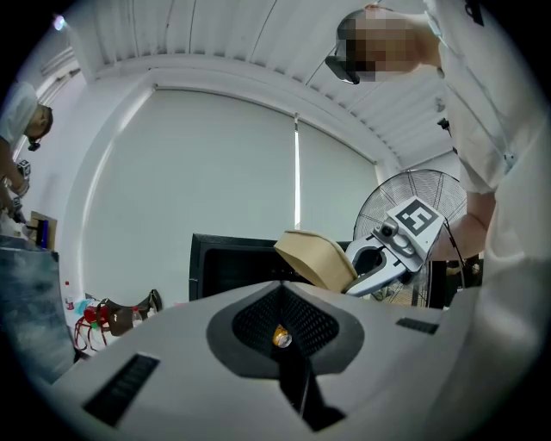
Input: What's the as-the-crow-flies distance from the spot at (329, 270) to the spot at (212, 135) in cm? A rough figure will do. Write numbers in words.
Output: One hundred twenty-five centimetres.
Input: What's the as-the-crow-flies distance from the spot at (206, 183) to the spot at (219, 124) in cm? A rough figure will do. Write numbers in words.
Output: Sixty-one centimetres.
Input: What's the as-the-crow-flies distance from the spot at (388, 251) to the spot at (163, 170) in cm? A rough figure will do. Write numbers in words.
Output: One hundred twenty-three centimetres.
